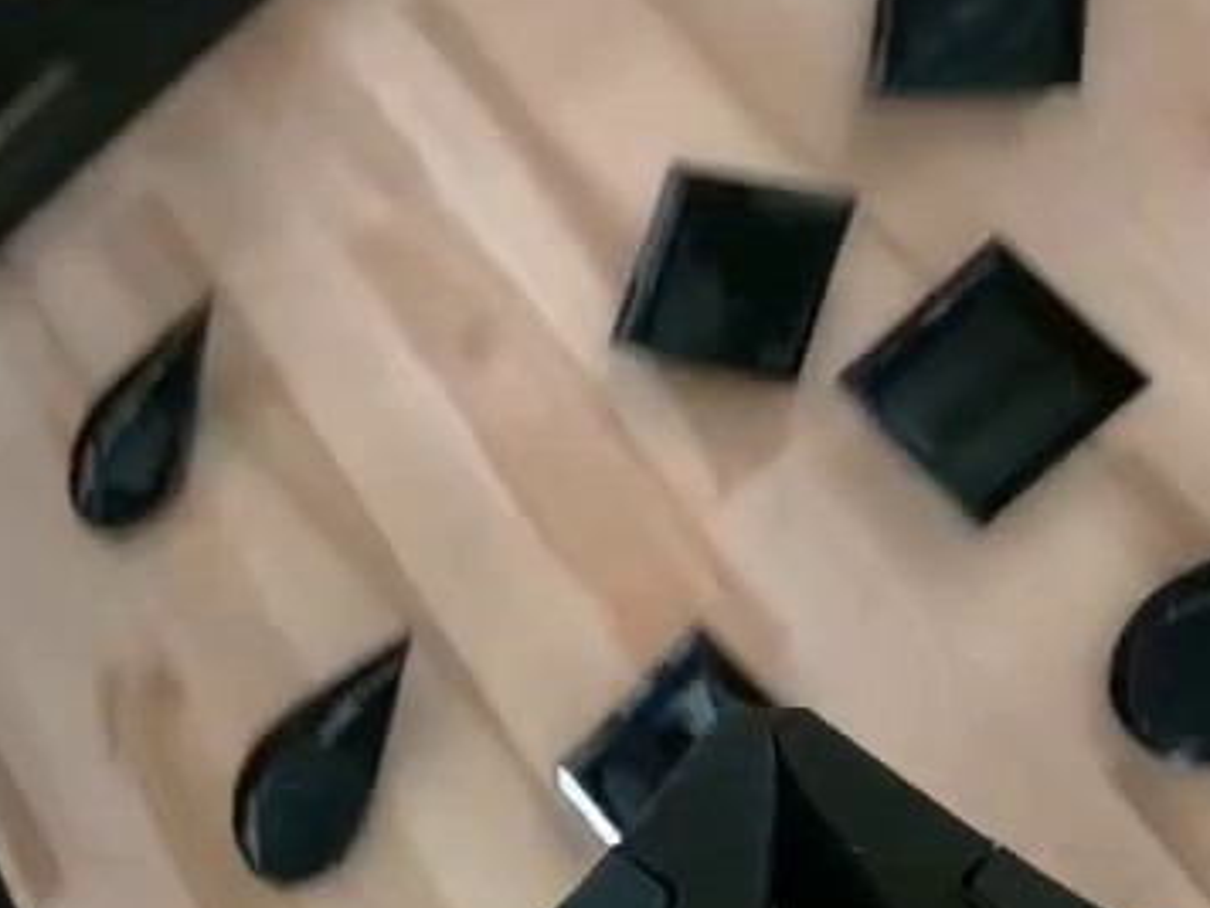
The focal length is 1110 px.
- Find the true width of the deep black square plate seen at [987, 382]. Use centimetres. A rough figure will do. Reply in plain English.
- The estimated width of the deep black square plate seen at [987, 382] is 6 centimetres.
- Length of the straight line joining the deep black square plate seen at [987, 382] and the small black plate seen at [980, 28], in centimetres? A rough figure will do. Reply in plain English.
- The direct distance between the deep black square plate seen at [987, 382] and the small black plate seen at [980, 28] works out to 11 centimetres.
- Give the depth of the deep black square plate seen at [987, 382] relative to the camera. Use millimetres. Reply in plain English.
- The deep black square plate seen at [987, 382] sits 316 millimetres from the camera.
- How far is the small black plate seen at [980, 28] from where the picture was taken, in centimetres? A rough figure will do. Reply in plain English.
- The depth of the small black plate seen at [980, 28] is 34 centimetres.
